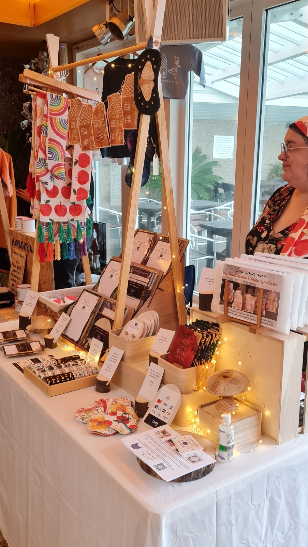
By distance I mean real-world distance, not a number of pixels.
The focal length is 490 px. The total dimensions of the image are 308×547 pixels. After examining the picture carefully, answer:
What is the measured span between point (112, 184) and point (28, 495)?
3.73m

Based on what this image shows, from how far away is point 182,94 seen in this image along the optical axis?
3572 millimetres

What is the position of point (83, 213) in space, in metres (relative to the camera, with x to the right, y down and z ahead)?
(-0.37, -0.31, 2.57)

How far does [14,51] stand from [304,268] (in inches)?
189

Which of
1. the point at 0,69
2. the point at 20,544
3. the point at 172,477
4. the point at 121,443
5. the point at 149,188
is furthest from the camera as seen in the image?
the point at 0,69

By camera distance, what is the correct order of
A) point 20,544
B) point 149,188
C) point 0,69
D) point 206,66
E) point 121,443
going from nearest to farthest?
point 121,443
point 20,544
point 206,66
point 149,188
point 0,69

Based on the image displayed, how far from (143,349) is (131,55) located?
10.8 ft

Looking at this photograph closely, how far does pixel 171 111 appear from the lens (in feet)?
12.8

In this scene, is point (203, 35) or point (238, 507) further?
point (203, 35)

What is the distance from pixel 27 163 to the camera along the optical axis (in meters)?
5.70

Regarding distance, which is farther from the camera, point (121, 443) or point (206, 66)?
point (206, 66)

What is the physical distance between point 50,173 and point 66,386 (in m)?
1.17

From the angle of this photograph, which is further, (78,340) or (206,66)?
(206,66)

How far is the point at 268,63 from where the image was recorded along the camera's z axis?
3.14 m

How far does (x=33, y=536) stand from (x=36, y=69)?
14.2 feet

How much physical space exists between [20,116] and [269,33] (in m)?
3.30

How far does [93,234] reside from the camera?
4.87 meters

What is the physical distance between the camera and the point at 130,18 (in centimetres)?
342

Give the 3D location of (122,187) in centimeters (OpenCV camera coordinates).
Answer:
(-29, -81, 464)

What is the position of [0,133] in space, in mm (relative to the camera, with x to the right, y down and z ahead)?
(-1684, -1533, 5439)

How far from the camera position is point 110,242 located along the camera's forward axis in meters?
5.15

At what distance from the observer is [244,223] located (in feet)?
11.1

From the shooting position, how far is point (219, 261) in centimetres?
142
